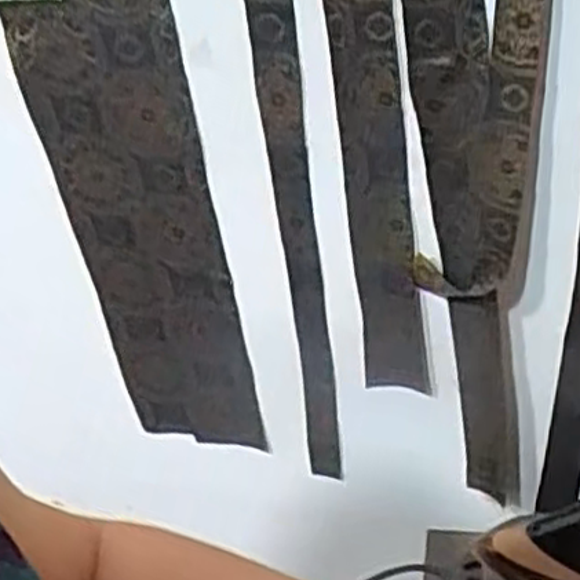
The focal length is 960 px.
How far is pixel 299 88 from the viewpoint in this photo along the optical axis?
616mm

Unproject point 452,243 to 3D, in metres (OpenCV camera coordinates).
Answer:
(0.112, -0.032, 0.655)

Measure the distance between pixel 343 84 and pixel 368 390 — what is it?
0.262 metres

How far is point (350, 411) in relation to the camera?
783mm

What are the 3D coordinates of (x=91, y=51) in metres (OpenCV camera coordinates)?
(-0.128, -0.154, 0.641)

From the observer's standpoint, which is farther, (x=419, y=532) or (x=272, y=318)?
(x=419, y=532)

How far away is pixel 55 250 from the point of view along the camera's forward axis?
0.750 m

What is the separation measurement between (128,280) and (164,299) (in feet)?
0.101

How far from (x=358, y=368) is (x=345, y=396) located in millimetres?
33

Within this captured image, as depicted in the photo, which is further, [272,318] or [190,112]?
[272,318]

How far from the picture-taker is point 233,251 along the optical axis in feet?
2.328

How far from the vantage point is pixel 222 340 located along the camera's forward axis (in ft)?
2.515

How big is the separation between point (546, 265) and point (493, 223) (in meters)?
0.057

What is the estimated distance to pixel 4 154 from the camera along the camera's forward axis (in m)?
0.711

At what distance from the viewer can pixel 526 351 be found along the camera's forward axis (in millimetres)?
709

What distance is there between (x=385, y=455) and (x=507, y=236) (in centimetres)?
25.4

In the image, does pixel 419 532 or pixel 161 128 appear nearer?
pixel 161 128

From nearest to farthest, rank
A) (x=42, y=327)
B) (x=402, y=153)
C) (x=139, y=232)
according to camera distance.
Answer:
(x=402, y=153), (x=139, y=232), (x=42, y=327)

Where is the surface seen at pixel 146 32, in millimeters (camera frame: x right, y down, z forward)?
(-90, -162, 623)

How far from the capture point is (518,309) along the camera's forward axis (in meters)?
0.679

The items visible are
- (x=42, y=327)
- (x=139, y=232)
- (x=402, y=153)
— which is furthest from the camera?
(x=42, y=327)

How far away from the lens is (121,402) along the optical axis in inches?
32.78

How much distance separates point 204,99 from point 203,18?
0.174ft
